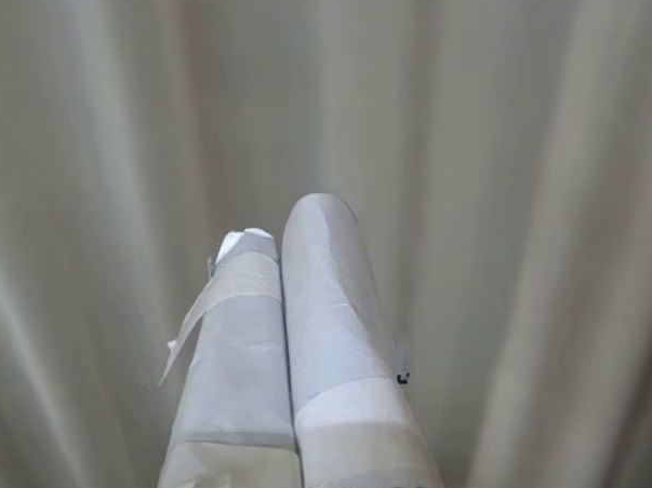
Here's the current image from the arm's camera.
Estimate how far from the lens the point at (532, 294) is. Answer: 56.0 centimetres
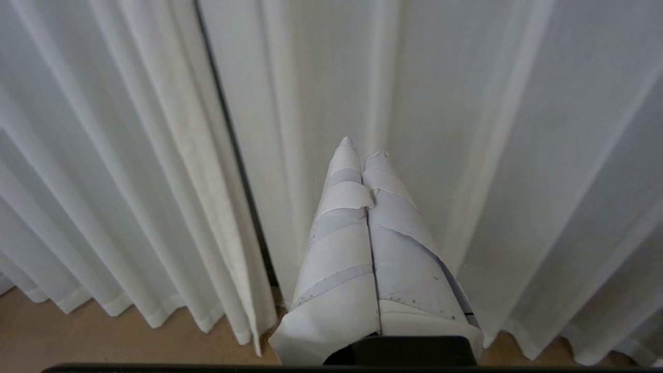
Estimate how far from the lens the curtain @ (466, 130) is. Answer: 66.3 centimetres
